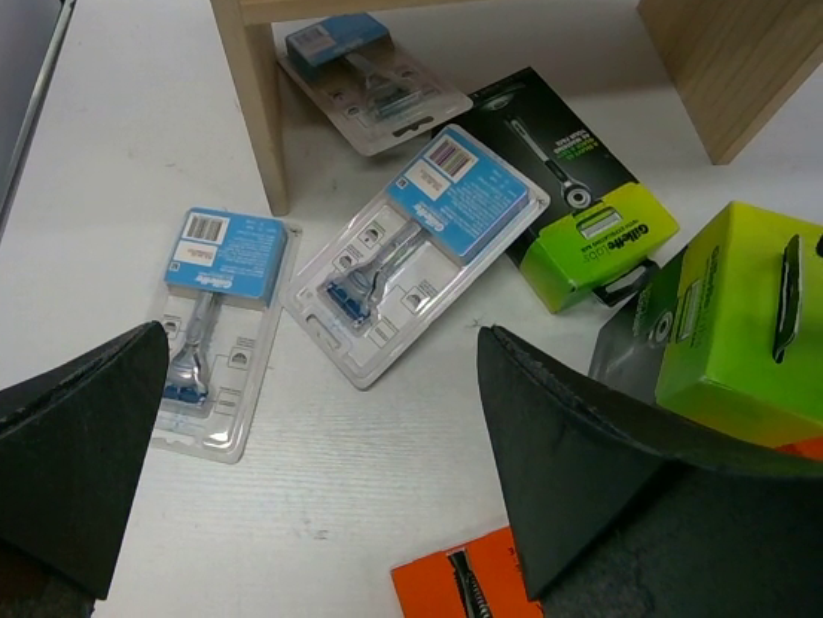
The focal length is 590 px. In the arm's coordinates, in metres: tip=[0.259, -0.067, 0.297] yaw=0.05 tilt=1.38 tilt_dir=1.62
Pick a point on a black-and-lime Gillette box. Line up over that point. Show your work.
Black-and-lime Gillette box: at (593, 239)
Spot straight below the gripper: (352, 487)
Error right in the image ≈ 0.173 m
Error up in the image ≈ 0.162 m
Image right, in the arm's axes = (cos(yaw), sin(yaw)) = (cos(0.05), sin(0.05)) = (0.999, 0.050)
Image up, in the arm's axes = (-sin(yaw), cos(yaw)) = (-0.050, 0.999)
Move = error right × image right + error up × image up = 0.173 × (0.999, 0.050) + 0.162 × (-0.050, 0.999) = (0.165, 0.170) m
Target = tip + move = (0.259, -0.067) + (0.165, 0.170) = (0.424, 0.103) m
Distance to move = √(0.165² + 0.170²) = 0.237 m
Lined up before moving (within 0.02 m)? 0.237 ≥ 0.02, so no
